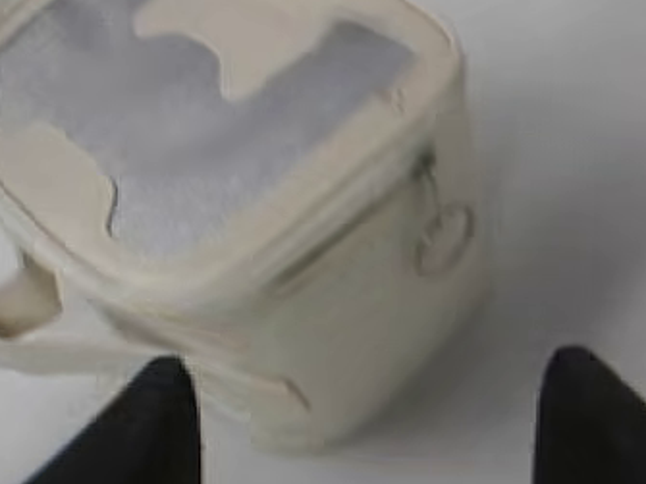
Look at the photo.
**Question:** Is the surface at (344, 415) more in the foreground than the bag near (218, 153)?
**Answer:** No.

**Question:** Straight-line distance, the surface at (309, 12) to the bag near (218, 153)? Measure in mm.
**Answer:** Approx. 60 millimeters.

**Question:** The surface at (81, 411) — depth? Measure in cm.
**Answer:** Approx. 41.6 centimeters.

